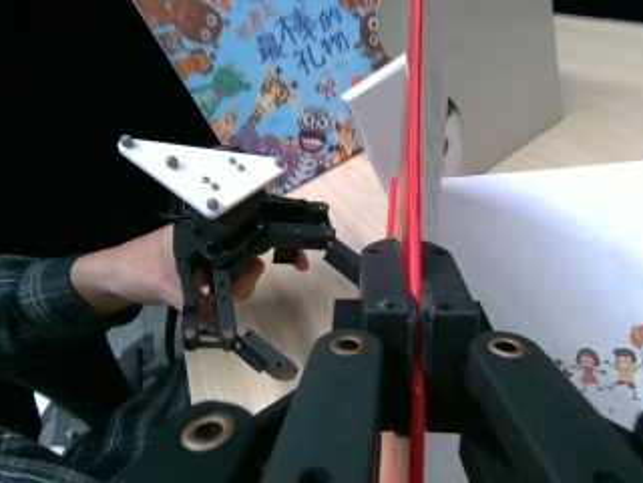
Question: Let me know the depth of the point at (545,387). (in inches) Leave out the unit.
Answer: 2.3

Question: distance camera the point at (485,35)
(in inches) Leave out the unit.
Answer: 13.0

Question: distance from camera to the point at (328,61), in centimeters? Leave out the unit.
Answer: 48.7

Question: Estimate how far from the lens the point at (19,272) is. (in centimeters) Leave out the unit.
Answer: 36.9

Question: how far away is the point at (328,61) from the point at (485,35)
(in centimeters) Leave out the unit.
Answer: 20.0

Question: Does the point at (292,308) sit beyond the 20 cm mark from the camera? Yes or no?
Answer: yes

